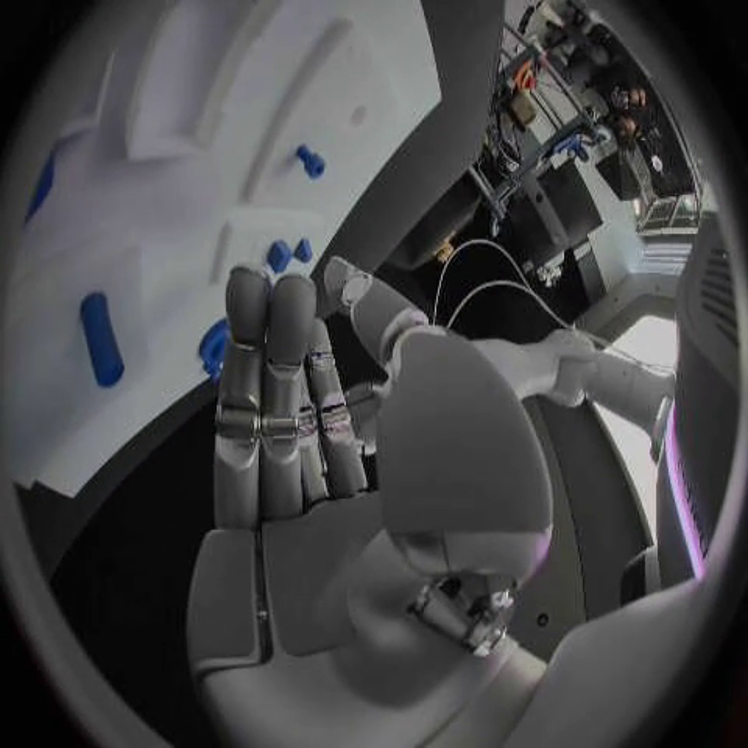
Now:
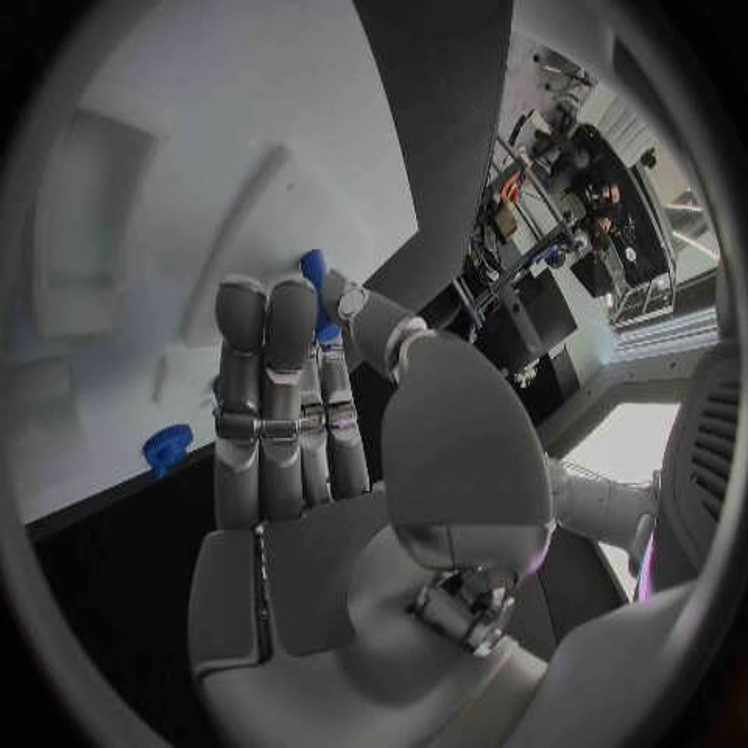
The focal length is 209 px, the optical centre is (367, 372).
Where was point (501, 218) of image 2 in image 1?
[517, 105]
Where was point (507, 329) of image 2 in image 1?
[531, 220]
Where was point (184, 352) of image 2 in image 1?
[247, 215]
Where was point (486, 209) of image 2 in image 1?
[501, 96]
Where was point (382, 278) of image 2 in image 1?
[409, 151]
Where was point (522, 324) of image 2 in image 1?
[547, 215]
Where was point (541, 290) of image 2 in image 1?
[564, 181]
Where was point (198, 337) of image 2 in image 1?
[261, 194]
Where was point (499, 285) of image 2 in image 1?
[521, 174]
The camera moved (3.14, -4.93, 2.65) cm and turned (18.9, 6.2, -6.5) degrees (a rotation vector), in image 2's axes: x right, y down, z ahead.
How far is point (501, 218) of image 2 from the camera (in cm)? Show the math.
Same point in image 1: (517, 105)
Lens distortion: too large to triangulate
Depth ≈ 83.9 cm
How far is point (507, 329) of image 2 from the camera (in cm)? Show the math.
Same point in image 1: (531, 220)
Lens distortion: too large to triangulate
Depth ≈ 95.5 cm
